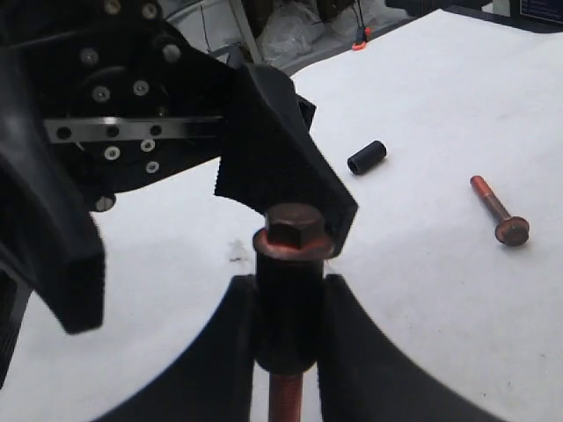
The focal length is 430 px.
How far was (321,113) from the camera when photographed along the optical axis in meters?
0.516

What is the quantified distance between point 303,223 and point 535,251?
0.227 m

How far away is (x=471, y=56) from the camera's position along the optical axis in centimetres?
51.7

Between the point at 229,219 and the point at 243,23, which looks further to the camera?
the point at 243,23

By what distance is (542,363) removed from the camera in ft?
0.704

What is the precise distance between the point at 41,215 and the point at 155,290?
0.911ft

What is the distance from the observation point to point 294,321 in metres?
0.105

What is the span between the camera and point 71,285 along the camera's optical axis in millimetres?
83

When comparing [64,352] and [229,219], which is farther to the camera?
[229,219]

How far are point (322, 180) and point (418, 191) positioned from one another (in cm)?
24.0

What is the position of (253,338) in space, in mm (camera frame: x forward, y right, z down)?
(93, -7, 32)

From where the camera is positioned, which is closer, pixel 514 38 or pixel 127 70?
pixel 127 70

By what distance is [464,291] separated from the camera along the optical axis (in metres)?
0.261

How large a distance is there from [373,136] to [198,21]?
1.877m

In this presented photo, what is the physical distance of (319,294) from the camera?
0.104 m

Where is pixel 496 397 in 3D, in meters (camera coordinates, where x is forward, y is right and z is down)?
(0.208, 0.101, 0.099)

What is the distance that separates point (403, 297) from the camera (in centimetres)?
27.0
